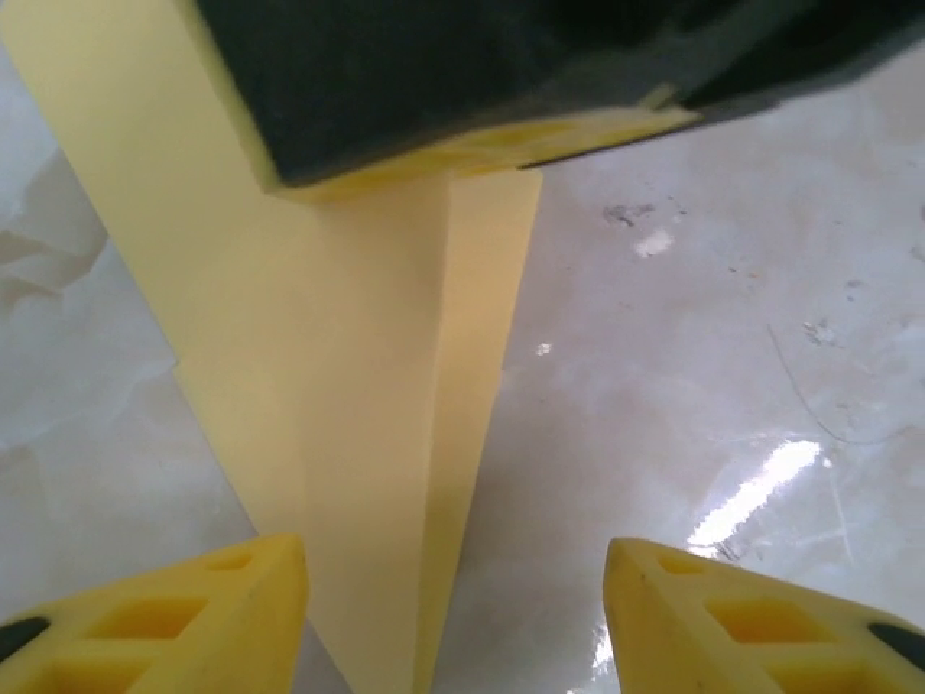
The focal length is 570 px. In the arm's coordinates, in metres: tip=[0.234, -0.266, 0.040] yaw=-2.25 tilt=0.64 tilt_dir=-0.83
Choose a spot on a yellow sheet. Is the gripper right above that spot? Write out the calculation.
Yellow sheet: at (310, 425)
Going straight down, the gripper lands at: (443, 535)
Error right in the image ≈ -0.029 m
Error up in the image ≈ 0.023 m
Image right, in the arm's axes = (cos(yaw), sin(yaw)) = (cos(-2.25), sin(-2.25)) = (-0.628, -0.778)
Image up, in the arm's axes = (-sin(yaw), cos(yaw)) = (0.778, -0.628)
Move = error right × image right + error up × image up = -0.029 × (-0.628, -0.778) + 0.023 × (0.778, -0.628) = (0.036, 0.008) m
Goal = tip + move = (0.234, -0.266) + (0.036, 0.008) = (0.270, -0.258) m
Distance to move = √(0.036² + 0.008²) = 0.037 m
Lined up (within 0.02 m)? 0.037 ≥ 0.02, so no
